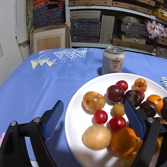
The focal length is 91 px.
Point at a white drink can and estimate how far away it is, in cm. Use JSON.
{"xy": [112, 60], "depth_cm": 23.2}
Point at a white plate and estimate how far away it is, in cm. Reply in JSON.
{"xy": [77, 98], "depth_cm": 17.6}
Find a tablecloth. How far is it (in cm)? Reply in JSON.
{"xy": [35, 84], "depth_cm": 24.3}
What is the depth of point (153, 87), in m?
0.210
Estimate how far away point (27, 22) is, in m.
0.894
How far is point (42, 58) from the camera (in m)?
0.361
